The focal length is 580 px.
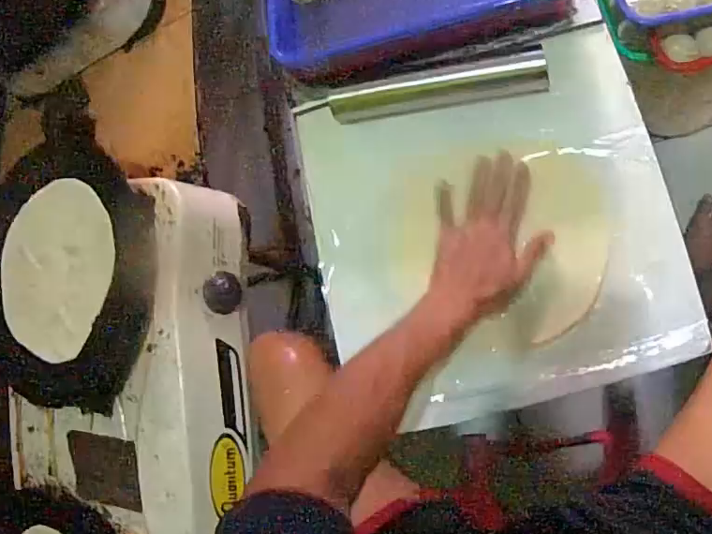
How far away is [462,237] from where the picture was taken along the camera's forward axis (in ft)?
1.933

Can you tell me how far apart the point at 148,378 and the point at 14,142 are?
1.287ft

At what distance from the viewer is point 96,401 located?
647 mm

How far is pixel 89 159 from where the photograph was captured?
707 mm

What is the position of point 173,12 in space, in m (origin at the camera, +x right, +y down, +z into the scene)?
(-0.305, -0.387, 0.821)

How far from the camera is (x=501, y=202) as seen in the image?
58.8cm

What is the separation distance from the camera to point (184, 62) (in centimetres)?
80.1

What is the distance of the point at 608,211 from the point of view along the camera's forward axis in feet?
1.819

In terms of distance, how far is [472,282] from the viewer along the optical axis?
0.569 meters

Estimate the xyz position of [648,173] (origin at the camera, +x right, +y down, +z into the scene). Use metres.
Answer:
(0.303, -0.092, 0.541)

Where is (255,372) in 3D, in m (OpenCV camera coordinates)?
(-0.121, 0.126, 0.677)

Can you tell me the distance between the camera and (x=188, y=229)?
0.653 metres

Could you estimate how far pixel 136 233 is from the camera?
63.9 cm
